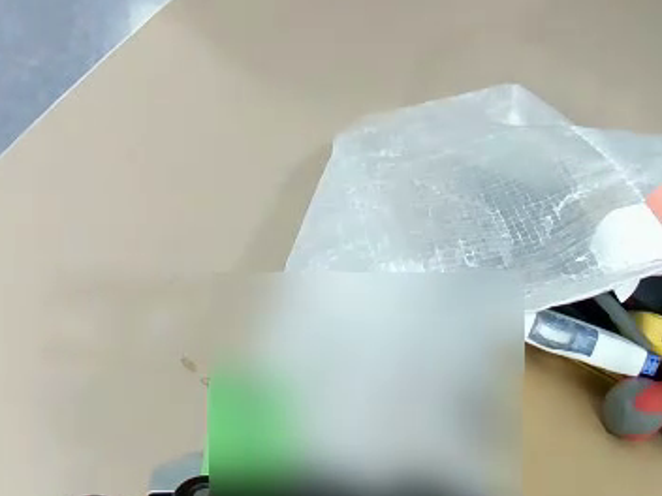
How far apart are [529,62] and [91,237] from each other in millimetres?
277

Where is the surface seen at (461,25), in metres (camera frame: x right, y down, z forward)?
(0.078, -0.131, 0.382)

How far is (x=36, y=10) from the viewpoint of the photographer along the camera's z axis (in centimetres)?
131.2

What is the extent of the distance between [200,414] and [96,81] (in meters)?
0.203

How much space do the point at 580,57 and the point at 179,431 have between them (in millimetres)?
326

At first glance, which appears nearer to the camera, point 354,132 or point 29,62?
point 354,132

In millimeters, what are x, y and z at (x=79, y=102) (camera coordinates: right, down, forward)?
(-146, -86, 373)

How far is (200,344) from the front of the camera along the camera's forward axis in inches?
14.74

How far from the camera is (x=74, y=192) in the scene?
37.3cm

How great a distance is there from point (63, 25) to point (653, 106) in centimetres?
126.4

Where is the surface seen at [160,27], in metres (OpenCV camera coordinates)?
(-0.098, -0.130, 0.374)

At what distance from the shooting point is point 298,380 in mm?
90

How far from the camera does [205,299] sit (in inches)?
14.78

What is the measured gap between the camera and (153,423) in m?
0.372

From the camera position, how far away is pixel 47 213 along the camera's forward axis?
0.372 meters

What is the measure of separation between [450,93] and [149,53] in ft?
0.576

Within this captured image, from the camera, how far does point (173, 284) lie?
1.228 ft

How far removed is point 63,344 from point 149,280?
6.5 cm

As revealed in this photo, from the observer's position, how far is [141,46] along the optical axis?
1.225 feet
